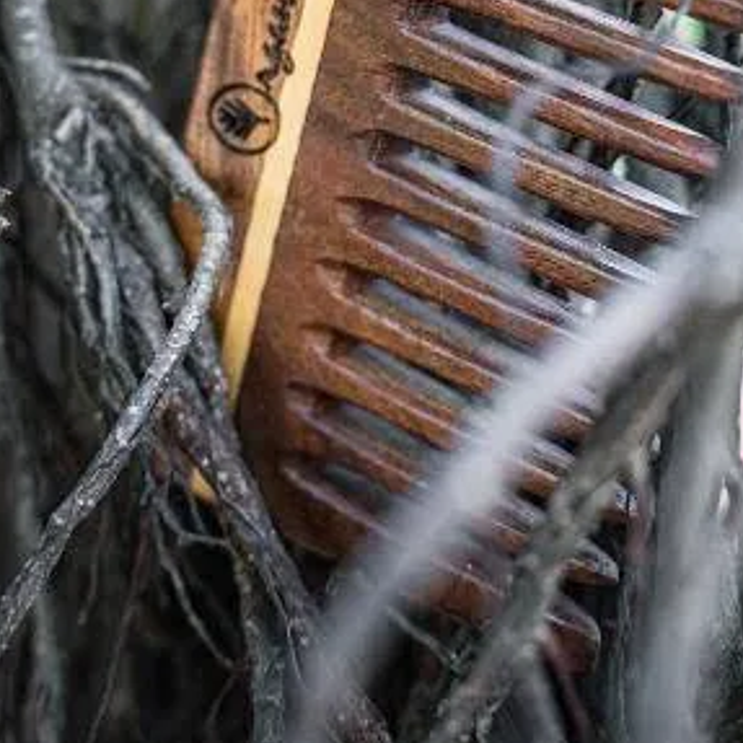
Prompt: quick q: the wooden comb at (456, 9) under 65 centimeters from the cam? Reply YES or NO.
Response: YES.

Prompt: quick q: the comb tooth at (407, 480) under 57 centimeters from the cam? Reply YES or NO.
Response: YES.

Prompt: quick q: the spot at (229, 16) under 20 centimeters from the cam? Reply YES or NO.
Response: NO.

